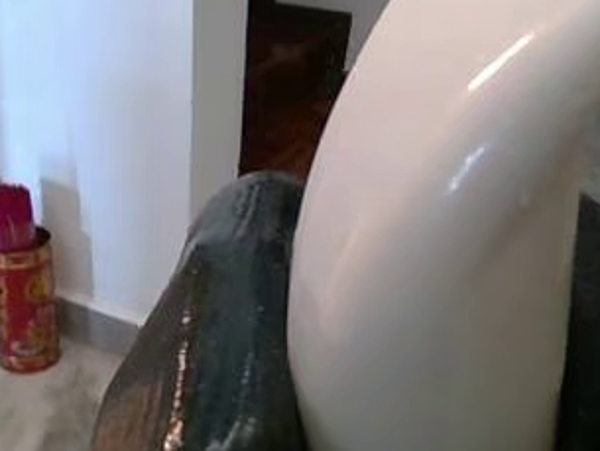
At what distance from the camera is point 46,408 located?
3.888ft

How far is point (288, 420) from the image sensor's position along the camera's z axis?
61mm

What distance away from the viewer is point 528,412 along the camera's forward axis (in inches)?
2.32

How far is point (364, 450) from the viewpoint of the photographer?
59 millimetres

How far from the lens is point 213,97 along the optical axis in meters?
1.112

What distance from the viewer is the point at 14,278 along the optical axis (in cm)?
117.6

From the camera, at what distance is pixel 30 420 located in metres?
1.162

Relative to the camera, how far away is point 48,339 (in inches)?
49.19
